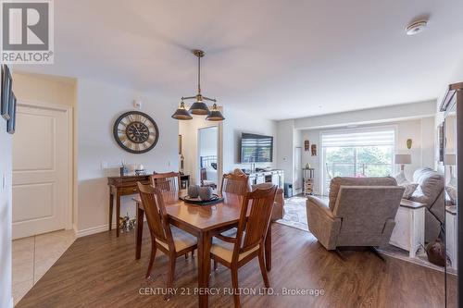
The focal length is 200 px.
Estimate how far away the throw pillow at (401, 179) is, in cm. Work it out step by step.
Edge pixels: (398, 172), (404, 184)
True size ≈ 28.9 cm
Size in pixels = √((404 - 398)² + (184 - 172)²) = 13 px
Distance = focal length · true size / size in pixels = 200 · 28.9 / 13 = 444.6 cm
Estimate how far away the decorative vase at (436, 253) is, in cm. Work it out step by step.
Edge pixels: (436, 239), (436, 265)
True size ≈ 29.8 cm
Size in pixels = 265 - 239 = 26 px
Distance = focal length · true size / size in pixels = 200 · 29.8 / 26 = 229.2 cm
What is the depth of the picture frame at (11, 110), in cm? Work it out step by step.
Edge pixels: (12, 91), (10, 134)
True size ≈ 33.3 cm
Size in pixels = √((12 - 10)² + (134 - 91)²) = 43 px
Distance = focal length · true size / size in pixels = 200 · 33.3 / 43 = 154.9 cm
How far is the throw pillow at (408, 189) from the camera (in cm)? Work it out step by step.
Edge pixels: (400, 185), (417, 185)
True size ≈ 25.0 cm
Size in pixels = 417 - 400 = 17 px
Distance = focal length · true size / size in pixels = 200 · 25.0 / 17 = 294.1 cm
